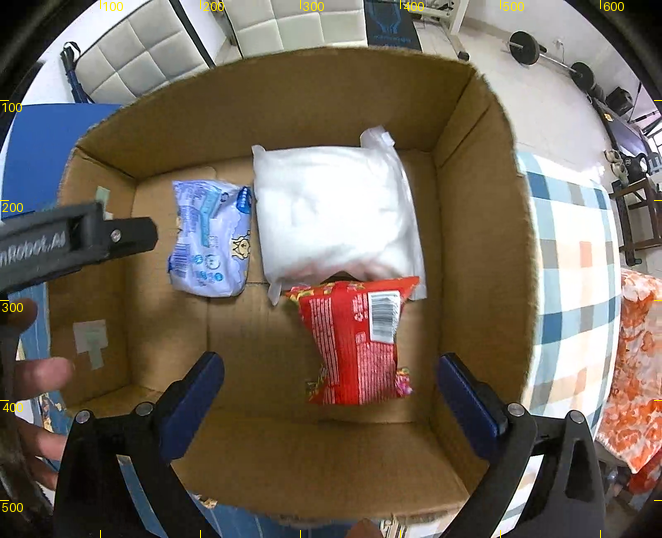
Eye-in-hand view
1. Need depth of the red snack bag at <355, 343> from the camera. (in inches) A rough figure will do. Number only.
6
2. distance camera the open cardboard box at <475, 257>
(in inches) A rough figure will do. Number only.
5
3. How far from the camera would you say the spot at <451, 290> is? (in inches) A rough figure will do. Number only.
7
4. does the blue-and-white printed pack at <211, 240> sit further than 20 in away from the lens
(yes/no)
No
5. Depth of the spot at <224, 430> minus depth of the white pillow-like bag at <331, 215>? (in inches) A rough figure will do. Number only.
1
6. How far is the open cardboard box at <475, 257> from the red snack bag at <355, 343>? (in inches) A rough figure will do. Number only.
3
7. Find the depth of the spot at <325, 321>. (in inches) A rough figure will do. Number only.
6
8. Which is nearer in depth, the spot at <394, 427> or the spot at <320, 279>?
spot at <320, 279>
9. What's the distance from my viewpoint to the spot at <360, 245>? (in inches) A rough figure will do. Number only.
5
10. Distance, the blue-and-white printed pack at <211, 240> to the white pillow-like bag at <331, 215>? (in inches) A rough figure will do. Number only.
3
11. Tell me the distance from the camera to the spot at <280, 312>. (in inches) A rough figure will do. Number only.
8
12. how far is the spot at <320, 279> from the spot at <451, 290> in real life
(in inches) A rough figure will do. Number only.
4
